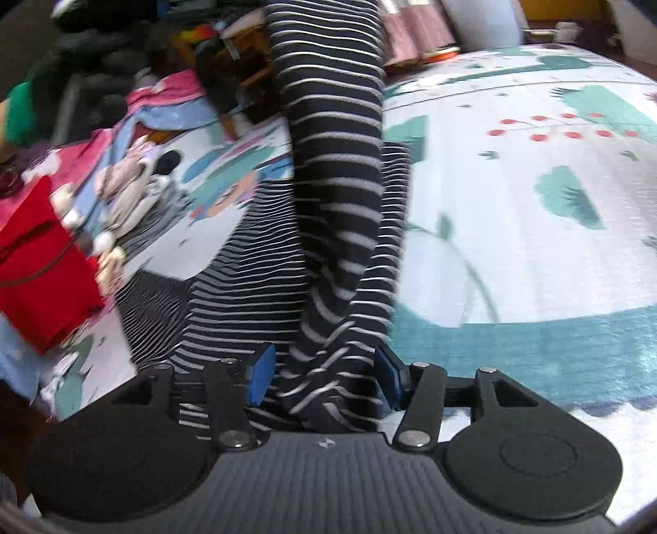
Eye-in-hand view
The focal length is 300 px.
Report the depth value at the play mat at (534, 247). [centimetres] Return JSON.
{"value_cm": 19.3}

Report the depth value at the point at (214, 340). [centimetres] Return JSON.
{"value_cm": 29.2}

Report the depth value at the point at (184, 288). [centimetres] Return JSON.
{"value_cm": 40.3}

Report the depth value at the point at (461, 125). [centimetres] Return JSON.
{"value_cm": 39.3}

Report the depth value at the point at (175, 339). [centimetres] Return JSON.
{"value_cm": 32.8}

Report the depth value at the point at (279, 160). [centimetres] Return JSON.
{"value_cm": 65.0}

